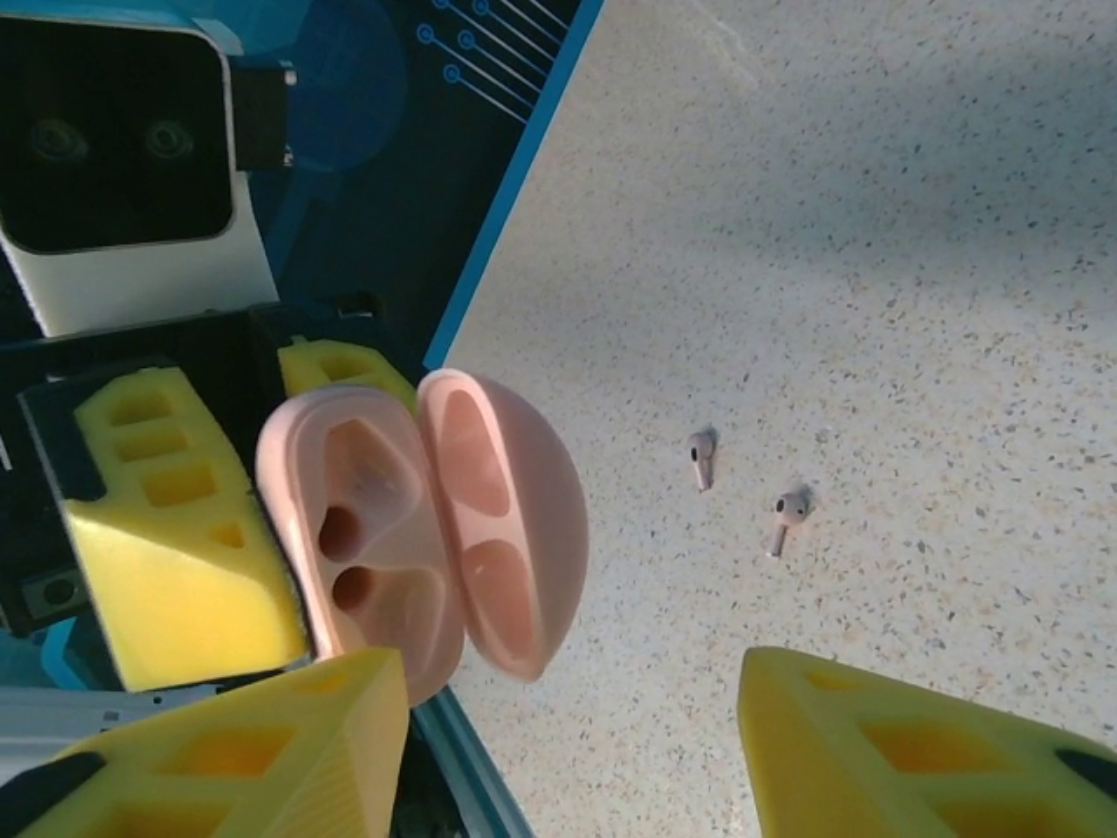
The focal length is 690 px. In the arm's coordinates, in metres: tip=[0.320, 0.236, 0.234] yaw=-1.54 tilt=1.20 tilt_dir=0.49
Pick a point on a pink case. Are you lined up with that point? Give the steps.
Pink case: pixel (431, 528)
Spot straight below the gripper: (1098, 760)
Offset right in the image ≈ -0.011 m
Offset up in the image ≈ 0.021 m
Image right, in the arm's axes = (cos(yaw), sin(yaw)) = (cos(-1.54), sin(-1.54)) = (0.031, -1.000)
Image up, in the arm's axes = (-sin(yaw), cos(yaw)) = (1.000, 0.031)
Move = offset right * image right + offset up * image up = -0.011 * (0.031, -1.000) + 0.021 * (1.000, 0.031) = (0.021, 0.012) m
Goal = tip + move = (0.320, 0.236) + (0.021, 0.012) = (0.341, 0.248) m
Distance to move = sqrt(0.021^2 + 0.012^2) = 0.024 m
Lined up (within 0.02 m)? 0.024 >= 0.02, so no
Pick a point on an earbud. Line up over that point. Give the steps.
Earbud: pixel (700, 444)
Spot straight below the gripper: (1098, 760)
Offset right in the image ≈ -0.129 m
Offset up in the image ≈ 0.166 m
Image right, in the arm's axes = (cos(yaw), sin(yaw)) = (cos(-1.54), sin(-1.54)) = (0.031, -1.000)
Image up, in the arm's axes = (-sin(yaw), cos(yaw)) = (1.000, 0.031)
Move = offset right * image right + offset up * image up = -0.129 * (0.031, -1.000) + 0.166 * (1.000, 0.031) = (0.162, 0.134) m
Goal = tip + move = (0.320, 0.236) + (0.162, 0.134) = (0.482, 0.370) m
Distance to move = sqrt(0.162^2 + 0.134^2) = 0.210 m
Already lined up (within 0.02 m)? 0.210 >= 0.02, so no
